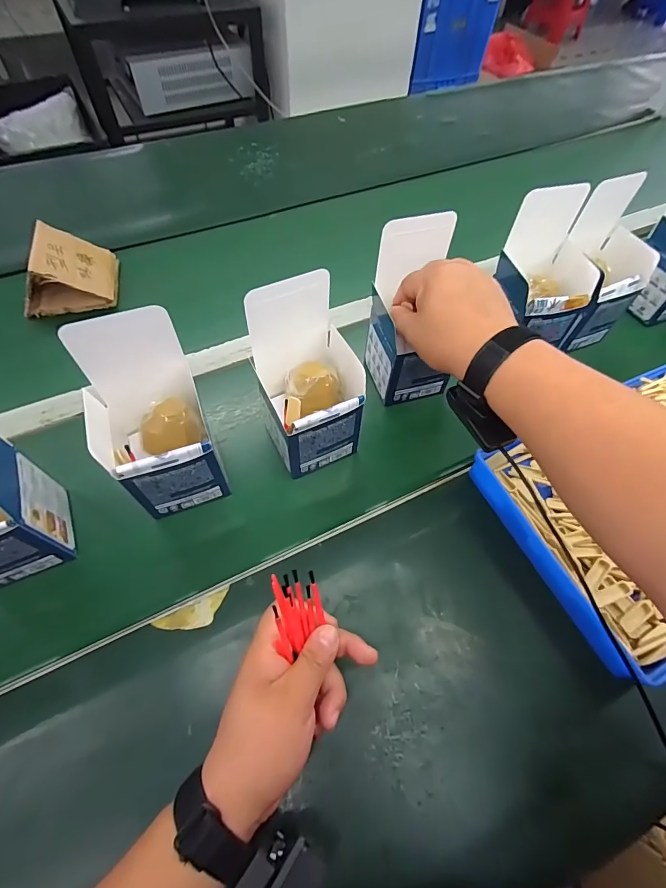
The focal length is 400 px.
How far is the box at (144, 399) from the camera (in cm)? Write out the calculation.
Edges: (107, 314), (173, 514)
Real size ≈ 18.7 cm
Size in pixels = √((173 - 107)² + (514 - 314)²) = 211 px
Depth = focal length × real size / size in pixels = 400 × 18.7 / 211 = 35.5 cm
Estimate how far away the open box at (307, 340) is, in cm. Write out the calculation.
Edges: (277, 281), (332, 463)
Real size ≈ 19.4 cm
Size in pixels = √((332 - 277)² + (463 - 281)²) = 190 px
Depth = focal length × real size / size in pixels = 400 × 19.4 / 190 = 40.8 cm
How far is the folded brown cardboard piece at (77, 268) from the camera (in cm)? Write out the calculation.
Edges: (40, 220), (40, 318)
Real size ≈ 13.3 cm
Size in pixels = 318 - 220 = 98 px
Depth = focal length × real size / size in pixels = 400 × 13.3 / 98 = 54.3 cm
